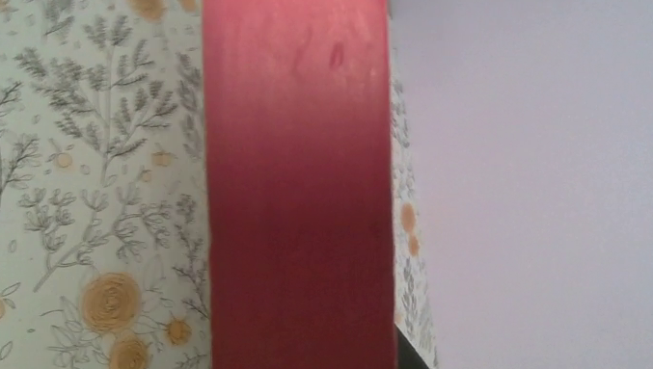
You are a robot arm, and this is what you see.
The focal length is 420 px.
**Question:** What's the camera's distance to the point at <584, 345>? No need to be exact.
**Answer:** 19 in

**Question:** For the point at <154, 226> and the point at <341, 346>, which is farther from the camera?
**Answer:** the point at <154, 226>

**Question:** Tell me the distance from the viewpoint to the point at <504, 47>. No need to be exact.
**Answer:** 20 in

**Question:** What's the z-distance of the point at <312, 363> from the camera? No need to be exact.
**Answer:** 2 in

